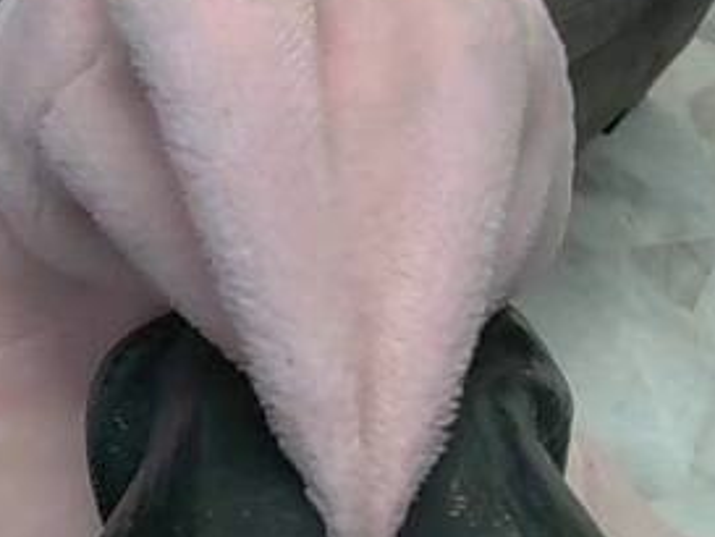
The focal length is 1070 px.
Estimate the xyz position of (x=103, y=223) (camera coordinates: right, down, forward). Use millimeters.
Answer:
(-18, -3, 76)

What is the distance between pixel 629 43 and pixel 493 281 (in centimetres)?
92.3

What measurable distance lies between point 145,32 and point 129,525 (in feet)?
0.110

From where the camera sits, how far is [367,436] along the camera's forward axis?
0.210 feet

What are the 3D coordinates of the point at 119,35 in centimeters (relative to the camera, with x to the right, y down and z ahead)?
(-1.7, -1.7, 7.7)

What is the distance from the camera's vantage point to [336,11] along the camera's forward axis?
0.081m

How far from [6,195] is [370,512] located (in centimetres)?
5.1

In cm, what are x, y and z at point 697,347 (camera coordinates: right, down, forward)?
(35.3, 8.3, 115.2)

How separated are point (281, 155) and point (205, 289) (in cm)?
1.0

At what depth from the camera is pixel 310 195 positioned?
6.9cm

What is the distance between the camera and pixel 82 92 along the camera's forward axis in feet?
0.254

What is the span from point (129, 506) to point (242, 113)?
26 mm

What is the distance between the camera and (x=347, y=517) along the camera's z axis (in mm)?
62

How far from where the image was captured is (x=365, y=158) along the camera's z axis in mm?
74

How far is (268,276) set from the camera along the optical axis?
0.066 metres

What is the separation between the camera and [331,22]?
0.264ft

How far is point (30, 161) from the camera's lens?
3.43 inches
